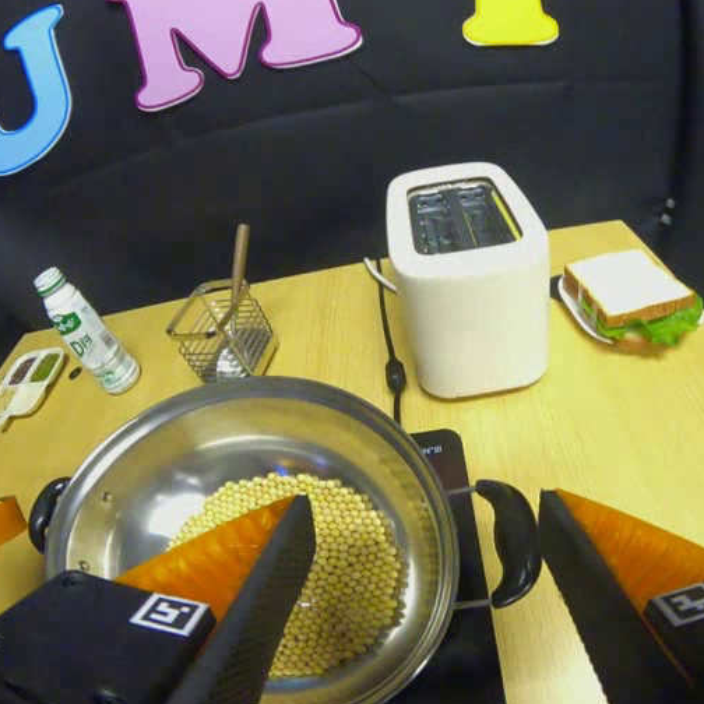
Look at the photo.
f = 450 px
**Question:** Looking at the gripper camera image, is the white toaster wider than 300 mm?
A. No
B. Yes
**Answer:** A

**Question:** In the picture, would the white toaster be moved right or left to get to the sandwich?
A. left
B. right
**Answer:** B

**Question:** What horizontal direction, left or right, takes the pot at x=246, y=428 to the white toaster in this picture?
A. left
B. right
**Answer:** B

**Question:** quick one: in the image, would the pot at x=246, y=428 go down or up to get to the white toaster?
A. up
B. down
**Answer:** A

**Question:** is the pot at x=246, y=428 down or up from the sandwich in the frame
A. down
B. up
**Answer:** A

